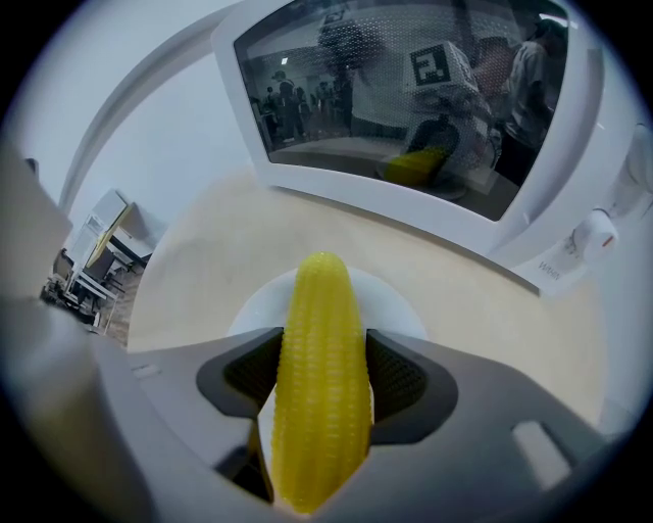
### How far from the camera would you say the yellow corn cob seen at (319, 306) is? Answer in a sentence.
It's 98 mm away.

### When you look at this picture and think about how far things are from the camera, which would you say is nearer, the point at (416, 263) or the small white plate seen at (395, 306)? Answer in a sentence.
The small white plate seen at (395, 306) is closer.

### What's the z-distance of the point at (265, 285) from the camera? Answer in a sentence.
The camera is 131 mm from the point at (265, 285).

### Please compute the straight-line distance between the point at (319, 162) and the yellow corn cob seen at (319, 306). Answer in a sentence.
It comes to 151 mm.

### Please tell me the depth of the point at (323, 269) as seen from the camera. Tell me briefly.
Estimated at 113 mm.

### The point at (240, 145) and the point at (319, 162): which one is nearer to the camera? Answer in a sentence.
The point at (319, 162) is the nearer one.

